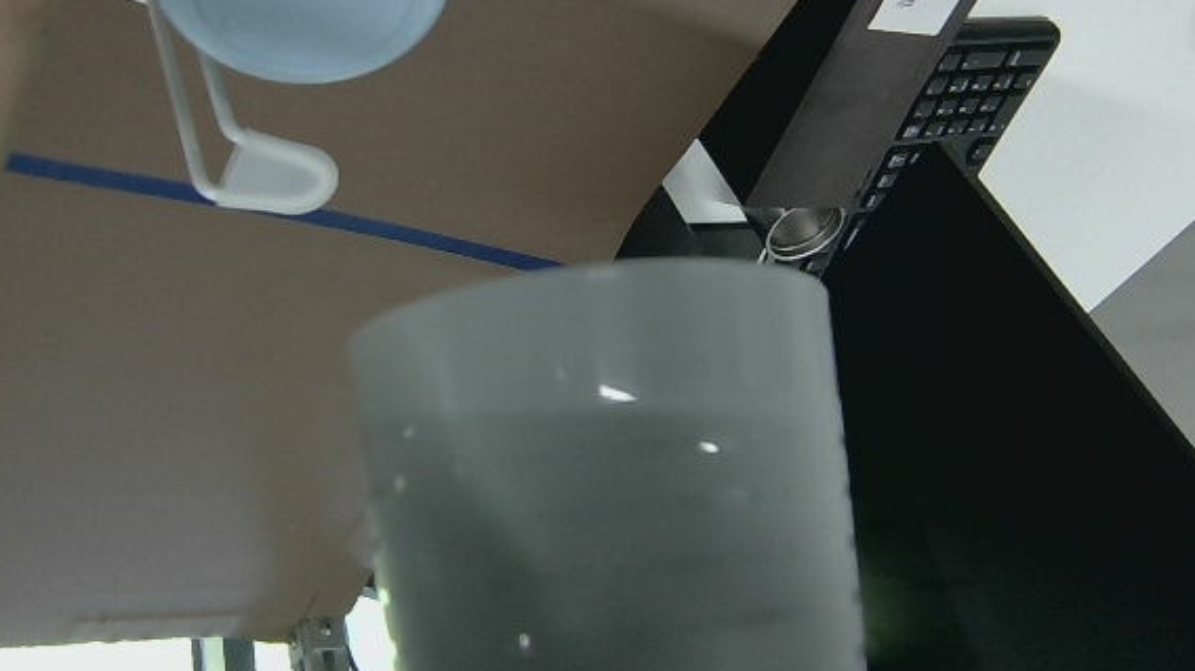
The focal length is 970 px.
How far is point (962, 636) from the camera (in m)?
0.445
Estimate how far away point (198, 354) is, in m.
0.478
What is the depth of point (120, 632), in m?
0.638
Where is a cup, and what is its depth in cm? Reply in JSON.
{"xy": [611, 510], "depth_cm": 10.5}
